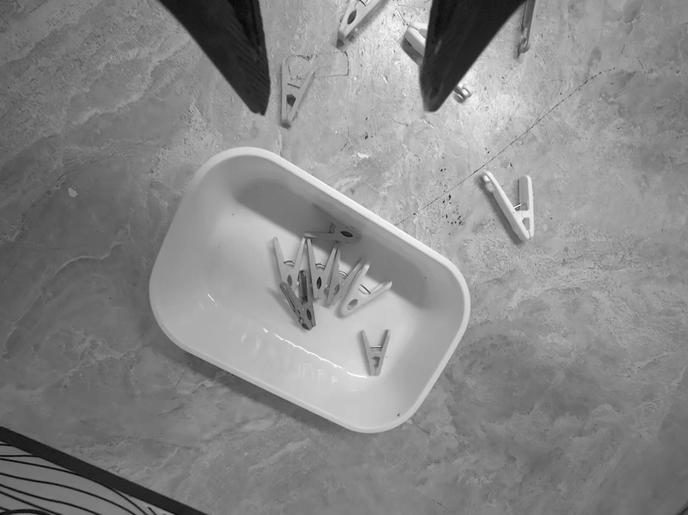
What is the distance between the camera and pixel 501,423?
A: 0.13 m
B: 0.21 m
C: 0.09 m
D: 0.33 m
D
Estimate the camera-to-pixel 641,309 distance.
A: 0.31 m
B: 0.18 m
A
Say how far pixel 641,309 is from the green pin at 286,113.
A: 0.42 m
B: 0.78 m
A
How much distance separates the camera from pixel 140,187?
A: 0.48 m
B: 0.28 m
B
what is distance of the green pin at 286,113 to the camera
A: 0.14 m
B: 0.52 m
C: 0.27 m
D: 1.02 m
C
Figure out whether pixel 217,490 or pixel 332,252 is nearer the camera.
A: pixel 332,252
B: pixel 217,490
A
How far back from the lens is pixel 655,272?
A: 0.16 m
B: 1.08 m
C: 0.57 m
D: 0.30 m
D
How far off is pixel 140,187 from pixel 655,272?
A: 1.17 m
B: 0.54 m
B
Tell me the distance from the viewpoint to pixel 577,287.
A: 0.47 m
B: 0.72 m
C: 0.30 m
C
